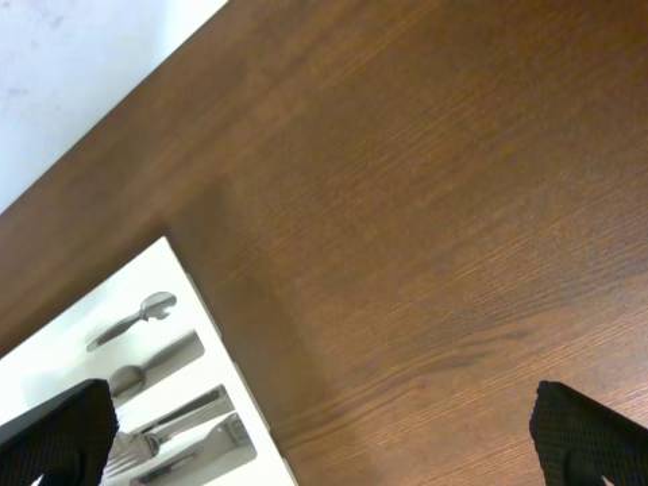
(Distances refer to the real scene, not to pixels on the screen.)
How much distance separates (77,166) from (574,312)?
21.06 inches

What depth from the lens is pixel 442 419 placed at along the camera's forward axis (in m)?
0.376

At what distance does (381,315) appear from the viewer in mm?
394

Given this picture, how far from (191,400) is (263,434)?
0.375 ft

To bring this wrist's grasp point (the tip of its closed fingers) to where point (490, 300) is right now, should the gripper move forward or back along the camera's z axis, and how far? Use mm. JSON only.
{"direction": "forward", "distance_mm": 270}

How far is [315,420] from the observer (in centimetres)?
41.3

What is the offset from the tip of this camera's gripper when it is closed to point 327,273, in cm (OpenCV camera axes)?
(0.4, -0.6, 31.5)

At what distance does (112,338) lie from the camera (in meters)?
0.485

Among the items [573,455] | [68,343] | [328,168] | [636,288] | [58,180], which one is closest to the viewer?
[573,455]

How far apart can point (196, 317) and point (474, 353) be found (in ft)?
0.805

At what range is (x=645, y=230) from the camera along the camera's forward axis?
0.330 meters

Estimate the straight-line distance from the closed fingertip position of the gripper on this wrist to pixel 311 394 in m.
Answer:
0.337

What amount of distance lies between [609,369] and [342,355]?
214 mm

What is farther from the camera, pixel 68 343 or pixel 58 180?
pixel 58 180

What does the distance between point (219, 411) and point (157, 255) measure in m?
0.170

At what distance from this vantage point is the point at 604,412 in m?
0.076

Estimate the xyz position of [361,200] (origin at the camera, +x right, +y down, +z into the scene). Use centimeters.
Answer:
(3.4, -3.9, 40.1)

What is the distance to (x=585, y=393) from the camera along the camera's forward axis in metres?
0.342

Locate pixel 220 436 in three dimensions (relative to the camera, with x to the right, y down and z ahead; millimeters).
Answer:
(-104, 195, 439)

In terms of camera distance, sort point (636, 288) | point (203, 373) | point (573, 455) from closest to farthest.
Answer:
point (573, 455) < point (636, 288) < point (203, 373)

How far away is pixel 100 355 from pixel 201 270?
16.6cm

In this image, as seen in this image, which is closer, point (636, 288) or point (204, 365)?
point (636, 288)

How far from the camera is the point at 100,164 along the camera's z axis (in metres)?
0.499

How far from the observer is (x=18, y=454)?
0.066 metres

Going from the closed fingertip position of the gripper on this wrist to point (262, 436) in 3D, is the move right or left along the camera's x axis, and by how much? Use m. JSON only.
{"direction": "left", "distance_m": 0.052}

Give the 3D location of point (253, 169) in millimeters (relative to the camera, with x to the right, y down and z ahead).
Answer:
(-71, -73, 436)

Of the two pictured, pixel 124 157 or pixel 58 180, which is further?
pixel 58 180
